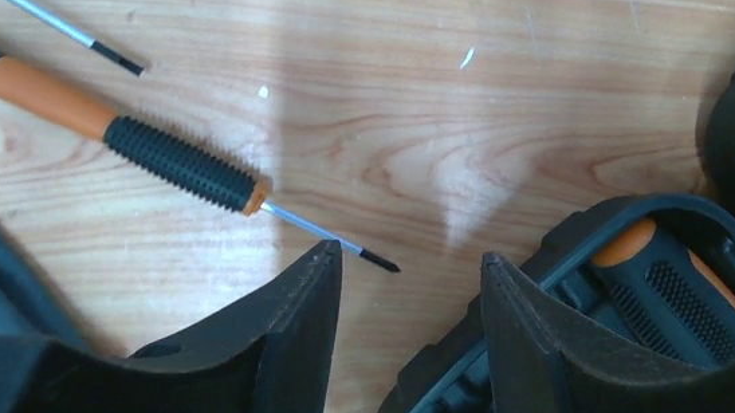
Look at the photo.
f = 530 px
Prompt: The screwdriver at x=3, y=75 closer than 0.2 m to the fingertips?
[A] No [B] Yes
Response: B

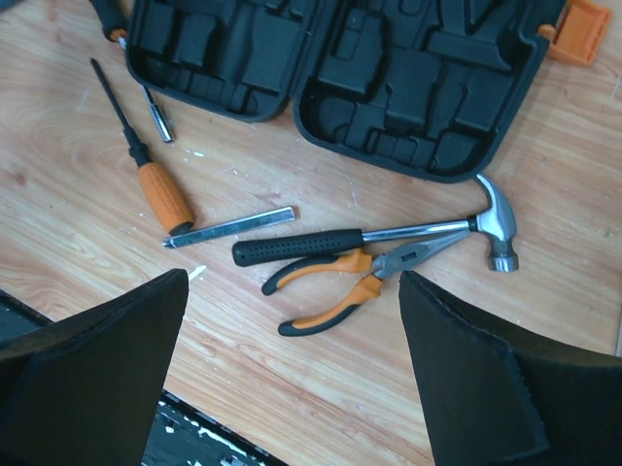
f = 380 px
Prompt: The black tool case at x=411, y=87 closer than 0.1 m to the fingertips?
[A] Yes [B] No
Response: B

